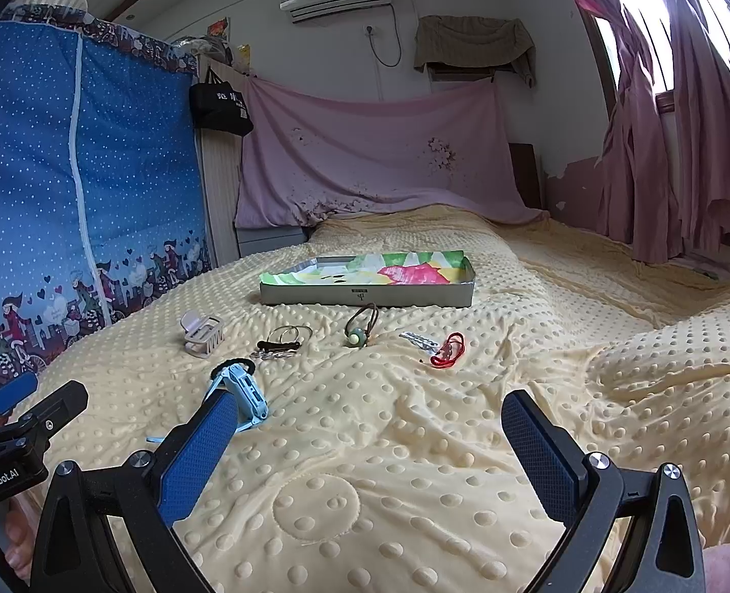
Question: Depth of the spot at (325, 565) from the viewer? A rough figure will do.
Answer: 107 millimeters.

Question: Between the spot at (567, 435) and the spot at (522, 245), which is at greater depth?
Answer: The spot at (522, 245).

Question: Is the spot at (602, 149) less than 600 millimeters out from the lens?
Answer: No.

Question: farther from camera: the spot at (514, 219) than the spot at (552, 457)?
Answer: Yes.

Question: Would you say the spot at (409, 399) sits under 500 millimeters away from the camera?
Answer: Yes.

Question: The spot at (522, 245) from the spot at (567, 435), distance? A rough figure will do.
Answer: 1186 millimeters.

